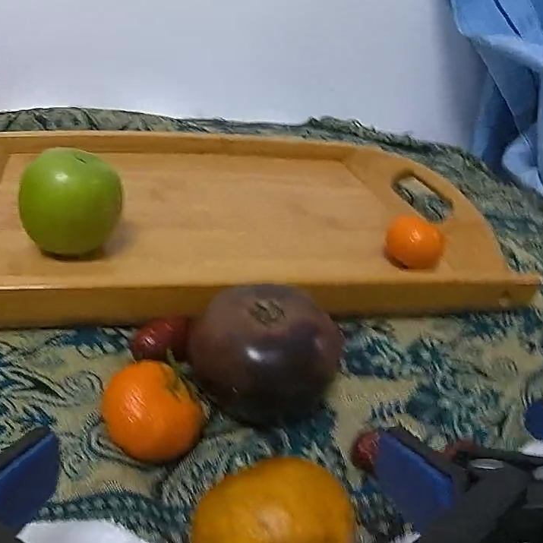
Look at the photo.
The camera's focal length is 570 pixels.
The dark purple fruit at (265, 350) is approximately 61 mm in width.
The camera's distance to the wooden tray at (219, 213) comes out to 389 mm.
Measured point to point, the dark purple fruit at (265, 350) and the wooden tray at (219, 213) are 181 mm apart.
